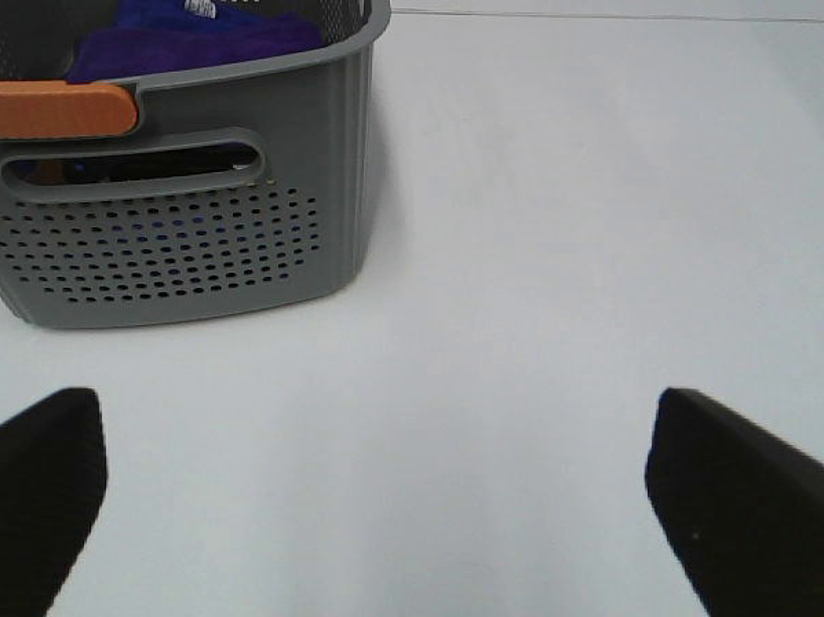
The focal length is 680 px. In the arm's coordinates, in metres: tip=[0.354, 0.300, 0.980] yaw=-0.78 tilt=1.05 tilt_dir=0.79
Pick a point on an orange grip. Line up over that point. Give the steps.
Orange grip: at (39, 109)
Spot straight below the gripper: below the image
Offset right in the image ~ -0.133 m
Offset up in the image ~ 0.165 m
Image right, in the arm's axes = (cos(yaw), sin(yaw)) = (cos(-0.78), sin(-0.78)) = (0.711, -0.703)
Image up, in the arm's axes = (-sin(yaw), cos(yaw)) = (0.703, 0.711)
Move = offset right * image right + offset up * image up = -0.133 * (0.711, -0.703) + 0.165 * (0.703, 0.711) = (0.021, 0.211) m
Target = tip + move = (0.354, 0.300) + (0.021, 0.211) = (0.375, 0.511) m
Distance to move = sqrt(0.021**2 + 0.211**2) = 0.212 m
Lined up already (within 0.02 m)? 0.212 >= 0.02, so no
